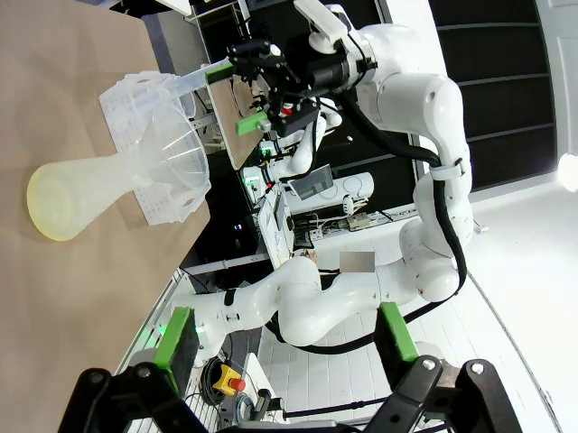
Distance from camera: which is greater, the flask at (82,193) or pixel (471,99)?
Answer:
Pixel (471,99).
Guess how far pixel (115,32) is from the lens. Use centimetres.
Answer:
Approximately 56.1 cm.
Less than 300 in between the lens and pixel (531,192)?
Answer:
Yes.
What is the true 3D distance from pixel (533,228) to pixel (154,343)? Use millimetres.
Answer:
Approximately 4678 mm.
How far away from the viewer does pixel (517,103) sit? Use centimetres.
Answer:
Approximately 389.8 cm.
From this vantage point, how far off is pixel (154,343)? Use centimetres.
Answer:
Approximately 70.1 cm.
